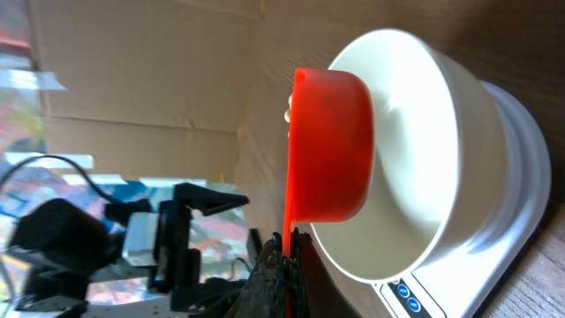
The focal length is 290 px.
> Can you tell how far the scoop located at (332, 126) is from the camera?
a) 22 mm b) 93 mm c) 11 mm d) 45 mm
b
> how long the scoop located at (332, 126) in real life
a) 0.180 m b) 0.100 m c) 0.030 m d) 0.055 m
d
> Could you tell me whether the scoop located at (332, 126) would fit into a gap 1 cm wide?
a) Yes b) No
b
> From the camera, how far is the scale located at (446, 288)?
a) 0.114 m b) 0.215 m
b
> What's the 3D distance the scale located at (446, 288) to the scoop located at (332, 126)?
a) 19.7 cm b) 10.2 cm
a
